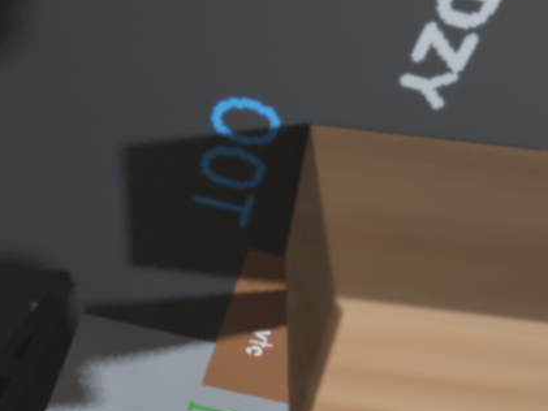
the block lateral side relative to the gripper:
right
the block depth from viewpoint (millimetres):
42
